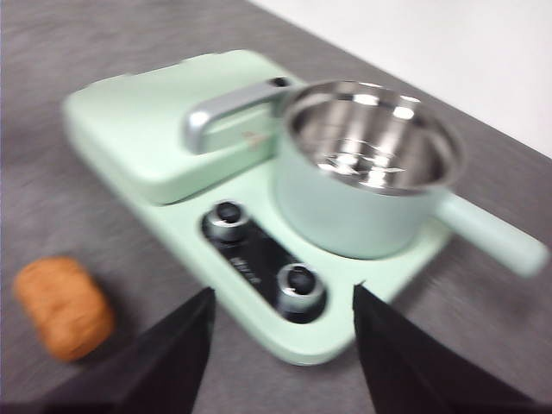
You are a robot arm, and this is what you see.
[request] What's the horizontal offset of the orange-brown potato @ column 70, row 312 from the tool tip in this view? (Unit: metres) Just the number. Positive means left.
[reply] 0.153
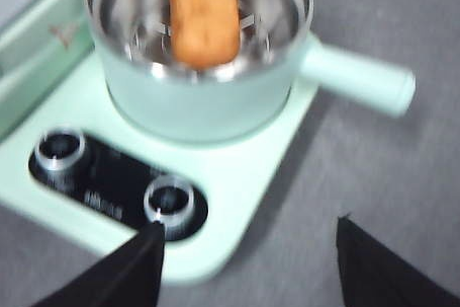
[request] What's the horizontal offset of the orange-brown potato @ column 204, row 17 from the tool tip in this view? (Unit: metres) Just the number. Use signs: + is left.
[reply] 0.032
